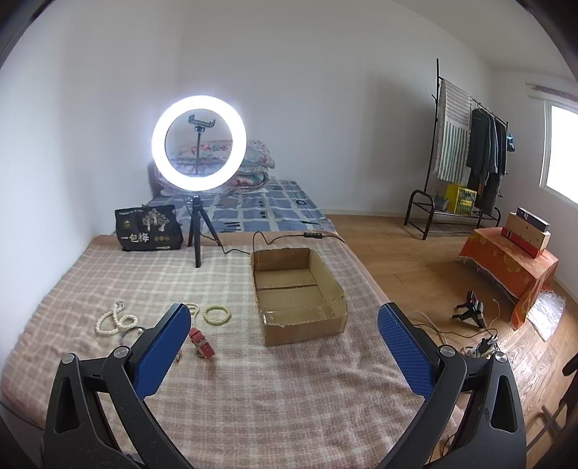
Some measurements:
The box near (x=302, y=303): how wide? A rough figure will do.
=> The box near (x=302, y=303): about 19 cm.
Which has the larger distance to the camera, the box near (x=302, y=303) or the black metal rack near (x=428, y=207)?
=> That would be the black metal rack.
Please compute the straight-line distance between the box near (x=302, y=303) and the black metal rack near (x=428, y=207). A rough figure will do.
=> Just about 182 cm.
